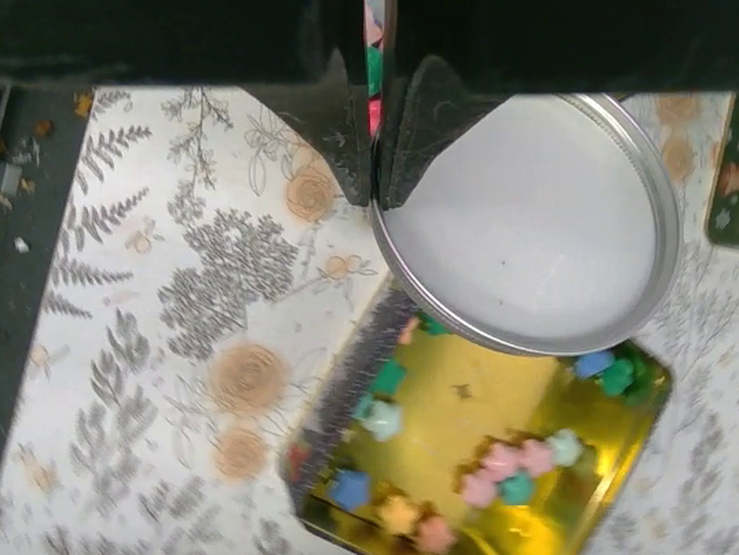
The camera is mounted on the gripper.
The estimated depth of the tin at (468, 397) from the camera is 361 mm.
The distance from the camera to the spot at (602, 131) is 164 mm.
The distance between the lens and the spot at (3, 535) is 294 mm.
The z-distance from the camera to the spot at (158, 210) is 297 mm.
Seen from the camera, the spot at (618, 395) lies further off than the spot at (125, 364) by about 75 mm.
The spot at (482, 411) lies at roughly 365 mm from the camera.
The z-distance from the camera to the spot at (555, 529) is 357 mm.
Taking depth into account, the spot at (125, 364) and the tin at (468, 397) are 196 mm apart.
